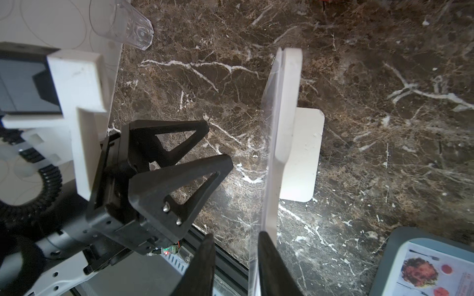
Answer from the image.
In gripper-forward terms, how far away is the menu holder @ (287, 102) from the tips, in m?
0.028 meters more.
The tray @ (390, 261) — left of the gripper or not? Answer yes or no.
No
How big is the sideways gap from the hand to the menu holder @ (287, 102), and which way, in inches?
From here, 1.1 inches right.
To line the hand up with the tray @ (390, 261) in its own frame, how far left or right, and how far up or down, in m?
Move the gripper 0.208 meters right and 0.141 meters down.
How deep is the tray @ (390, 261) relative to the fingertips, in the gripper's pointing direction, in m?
Around 0.074 meters forward.
